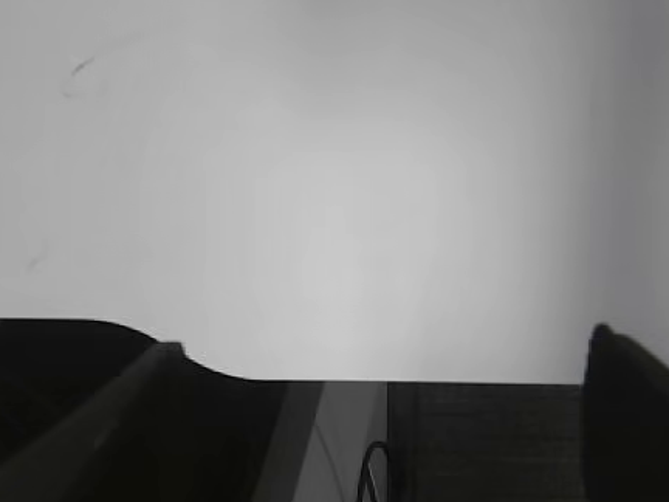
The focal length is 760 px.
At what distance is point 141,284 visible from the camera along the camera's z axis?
0.890ft

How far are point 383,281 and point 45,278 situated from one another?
117mm

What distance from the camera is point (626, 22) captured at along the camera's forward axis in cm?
22.3

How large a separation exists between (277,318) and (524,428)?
104.2cm

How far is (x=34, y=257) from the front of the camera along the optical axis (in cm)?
27.2

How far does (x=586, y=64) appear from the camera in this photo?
0.749 feet

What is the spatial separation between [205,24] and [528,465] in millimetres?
1151

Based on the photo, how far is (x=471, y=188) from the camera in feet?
0.804

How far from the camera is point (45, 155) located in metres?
0.259

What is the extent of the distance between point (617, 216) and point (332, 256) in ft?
0.313

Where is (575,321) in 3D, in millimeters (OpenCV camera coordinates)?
(83, 24, 257)

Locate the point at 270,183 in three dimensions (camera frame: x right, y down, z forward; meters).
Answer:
(-0.021, -0.022, 0.253)

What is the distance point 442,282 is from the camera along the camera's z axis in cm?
25.7

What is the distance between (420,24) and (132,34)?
0.296 ft

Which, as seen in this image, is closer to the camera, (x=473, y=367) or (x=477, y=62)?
(x=477, y=62)

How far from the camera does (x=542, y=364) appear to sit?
0.264m

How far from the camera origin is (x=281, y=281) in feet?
0.864

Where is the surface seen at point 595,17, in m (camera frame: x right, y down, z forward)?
(0.079, -0.071, 0.224)

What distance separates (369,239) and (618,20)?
104 millimetres
